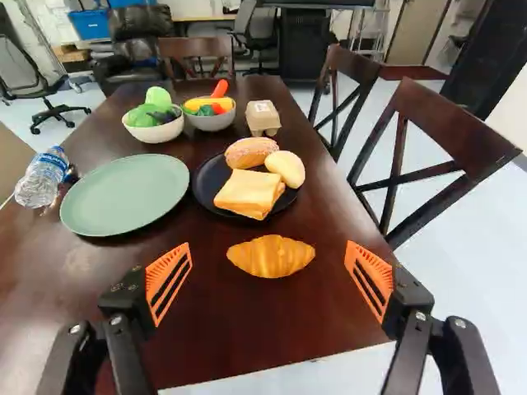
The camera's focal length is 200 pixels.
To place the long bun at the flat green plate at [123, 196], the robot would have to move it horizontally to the left in the image.
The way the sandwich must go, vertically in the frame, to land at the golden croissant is down.
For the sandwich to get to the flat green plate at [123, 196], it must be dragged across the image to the left.
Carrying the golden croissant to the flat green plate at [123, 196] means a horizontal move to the left in the frame.
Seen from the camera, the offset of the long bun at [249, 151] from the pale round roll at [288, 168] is 8.8 cm to the left, 4.6 cm up and 3.9 cm forward.
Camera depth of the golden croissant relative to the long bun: closer.
